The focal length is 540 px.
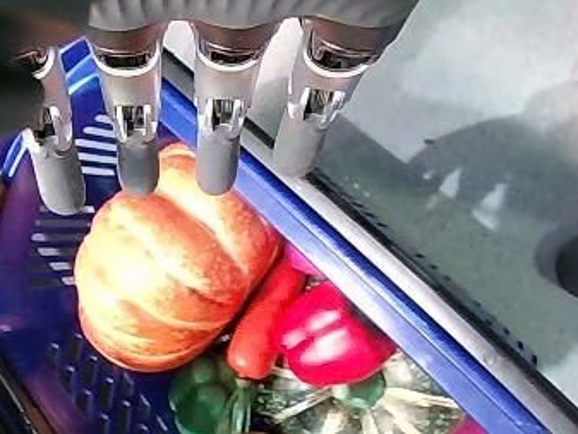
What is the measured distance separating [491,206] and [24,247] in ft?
1.461

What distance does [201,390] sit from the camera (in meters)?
0.469

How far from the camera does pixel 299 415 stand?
0.485 m

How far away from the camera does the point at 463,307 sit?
0.898 feet

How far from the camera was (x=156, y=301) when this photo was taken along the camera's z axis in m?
0.389

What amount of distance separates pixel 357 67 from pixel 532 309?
50.8 centimetres

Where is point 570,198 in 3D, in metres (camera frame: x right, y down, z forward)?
(0.248, -0.011, 0.580)

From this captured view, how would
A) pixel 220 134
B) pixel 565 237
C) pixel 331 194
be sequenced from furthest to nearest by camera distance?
pixel 565 237 > pixel 331 194 > pixel 220 134

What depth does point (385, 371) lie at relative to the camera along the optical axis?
1.557ft

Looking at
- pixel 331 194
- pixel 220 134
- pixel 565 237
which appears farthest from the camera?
pixel 565 237

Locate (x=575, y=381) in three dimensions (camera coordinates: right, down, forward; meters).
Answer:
(0.269, 0.161, 0.581)

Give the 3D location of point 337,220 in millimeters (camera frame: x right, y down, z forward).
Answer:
(22, 2, 283)

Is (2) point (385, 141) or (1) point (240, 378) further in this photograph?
(2) point (385, 141)

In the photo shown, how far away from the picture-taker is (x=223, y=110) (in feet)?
0.490

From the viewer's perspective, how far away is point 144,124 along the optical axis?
15.1 cm

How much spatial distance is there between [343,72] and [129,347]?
336 mm

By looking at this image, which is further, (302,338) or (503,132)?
(503,132)

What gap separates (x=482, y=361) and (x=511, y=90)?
15.56 inches

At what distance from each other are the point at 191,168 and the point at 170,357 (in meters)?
0.158

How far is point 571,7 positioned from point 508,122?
10.4cm

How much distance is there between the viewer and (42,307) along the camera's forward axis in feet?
1.621

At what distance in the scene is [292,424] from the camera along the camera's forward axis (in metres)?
0.485

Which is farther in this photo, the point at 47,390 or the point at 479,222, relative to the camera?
the point at 479,222
